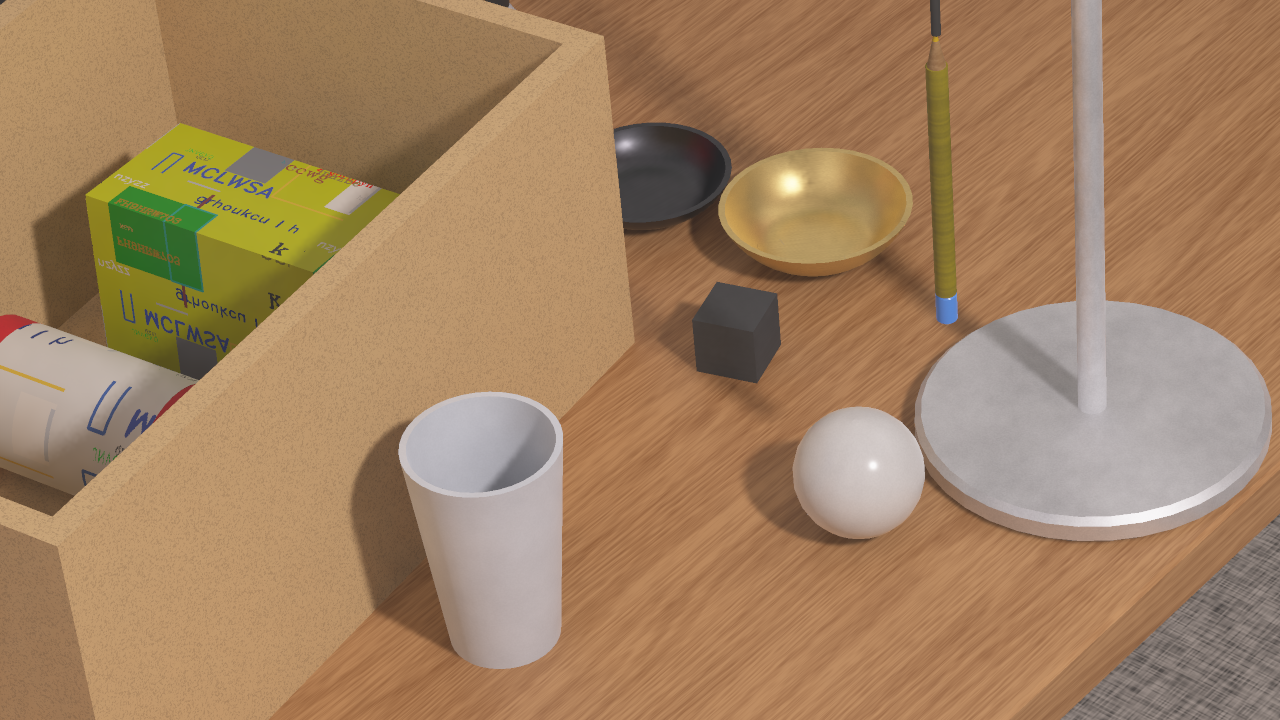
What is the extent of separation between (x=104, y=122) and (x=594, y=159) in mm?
253

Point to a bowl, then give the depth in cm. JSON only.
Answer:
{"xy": [815, 210], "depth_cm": 197.6}

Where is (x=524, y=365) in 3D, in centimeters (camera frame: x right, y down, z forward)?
(-5.1, 0.2, 183.3)

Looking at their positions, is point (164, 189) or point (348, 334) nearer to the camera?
point (348, 334)

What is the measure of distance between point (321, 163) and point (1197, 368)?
420 millimetres

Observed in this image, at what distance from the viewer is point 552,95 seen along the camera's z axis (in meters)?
1.786

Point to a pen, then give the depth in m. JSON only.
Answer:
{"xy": [941, 184], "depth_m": 1.654}

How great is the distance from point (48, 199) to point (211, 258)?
126mm

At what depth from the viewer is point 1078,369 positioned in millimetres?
1815

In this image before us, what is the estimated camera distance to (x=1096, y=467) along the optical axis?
1.797 meters

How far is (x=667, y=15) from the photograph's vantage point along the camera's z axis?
83.63 inches

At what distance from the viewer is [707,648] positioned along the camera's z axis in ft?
5.731

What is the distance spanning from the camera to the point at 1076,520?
177.3 centimetres

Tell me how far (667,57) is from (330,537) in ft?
1.472

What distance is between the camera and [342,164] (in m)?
1.936

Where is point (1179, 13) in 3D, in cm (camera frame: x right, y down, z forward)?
(27.1, -17.4, 208.9)

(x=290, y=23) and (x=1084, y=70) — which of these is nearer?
(x=1084, y=70)

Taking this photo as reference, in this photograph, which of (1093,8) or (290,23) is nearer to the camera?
(1093,8)

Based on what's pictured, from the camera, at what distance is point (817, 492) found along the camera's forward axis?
1.765 m
